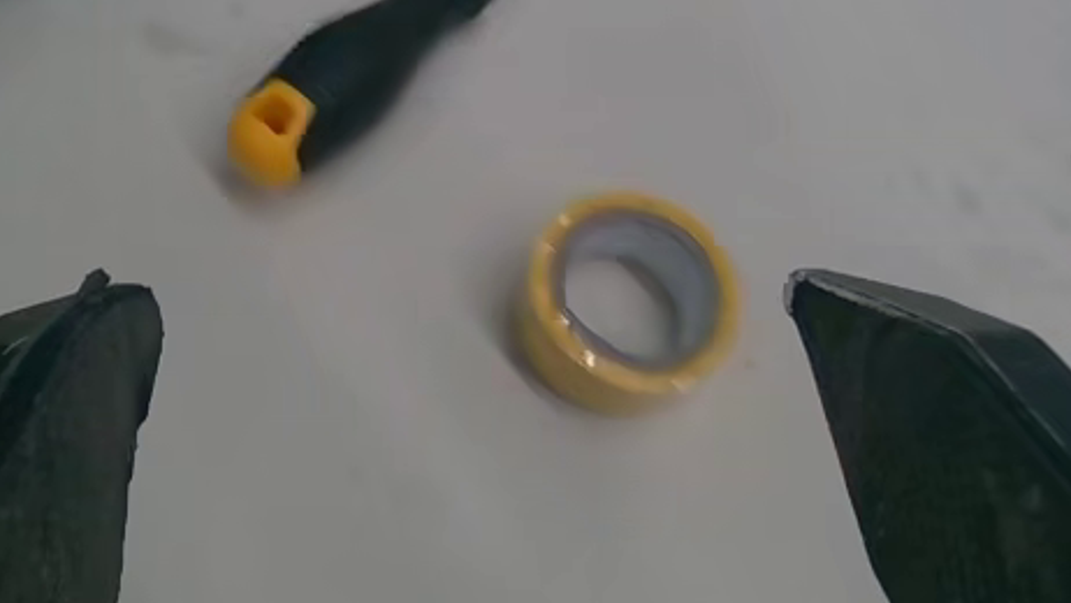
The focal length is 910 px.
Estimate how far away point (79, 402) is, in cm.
7.7
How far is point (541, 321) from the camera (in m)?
0.184
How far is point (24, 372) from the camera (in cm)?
7.0
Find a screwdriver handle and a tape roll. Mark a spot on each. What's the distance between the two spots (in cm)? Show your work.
Screwdriver handle: at (341, 80), depth ≈ 19.9 cm
Tape roll: at (631, 230), depth ≈ 20.4 cm
Difference across the image ≈ 7.3 cm
Depth difference = 20.4 − 19.9 = 0.5 cm
Total distance = √(difference across the image² + depth difference²) = √(7.3² + 0.5²) = 7.3 cm
